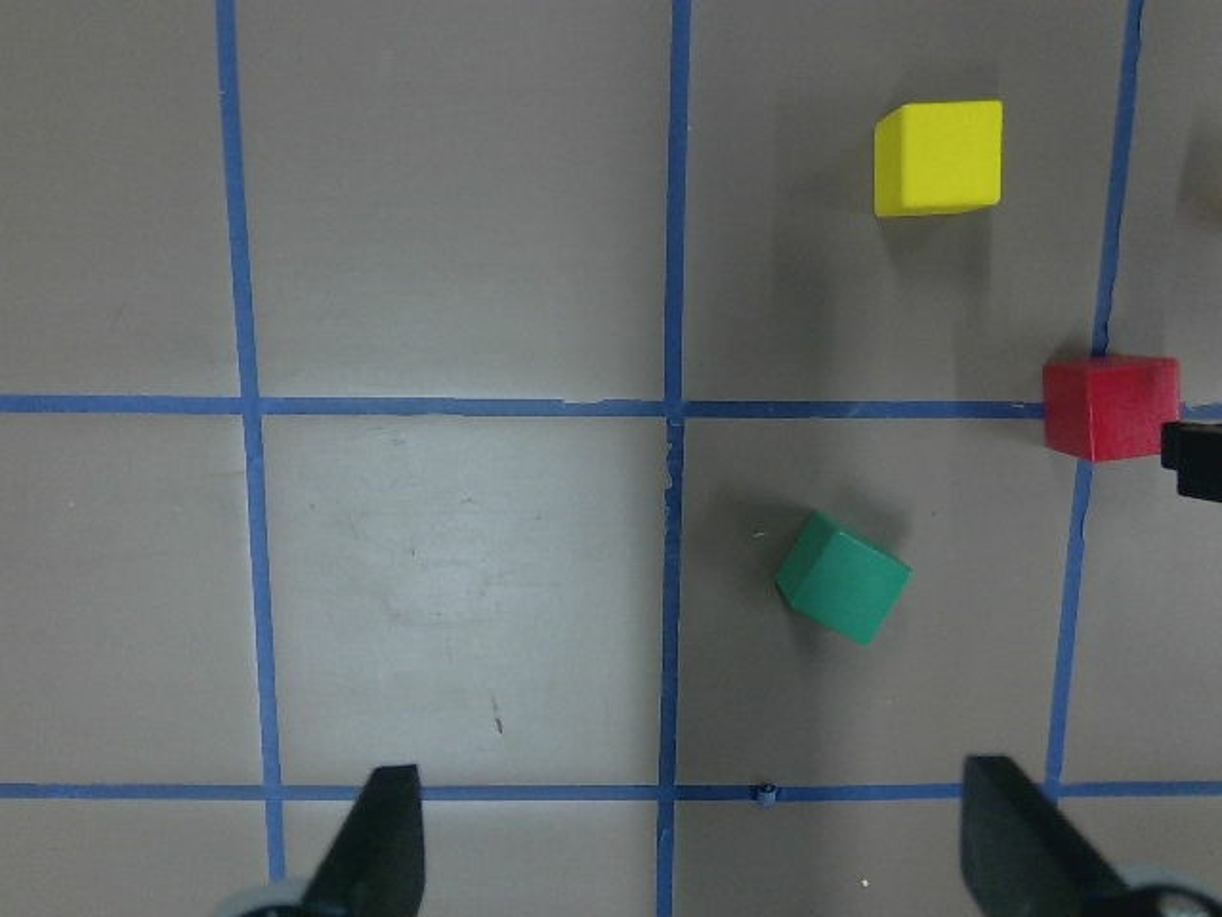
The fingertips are 35.4 centimetres off the table.
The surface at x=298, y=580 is 0.0 centimetres above the table.
